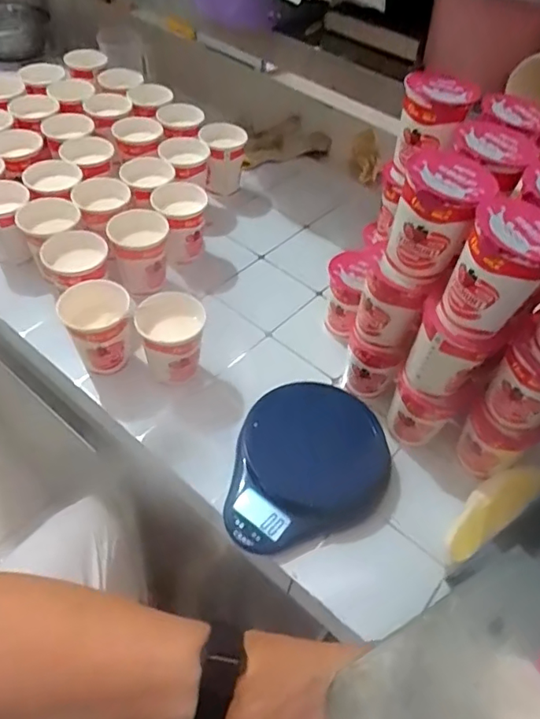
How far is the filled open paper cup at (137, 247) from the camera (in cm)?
63.6
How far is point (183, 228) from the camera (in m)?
0.650
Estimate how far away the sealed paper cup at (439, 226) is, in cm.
43.6
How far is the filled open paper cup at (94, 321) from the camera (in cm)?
55.8
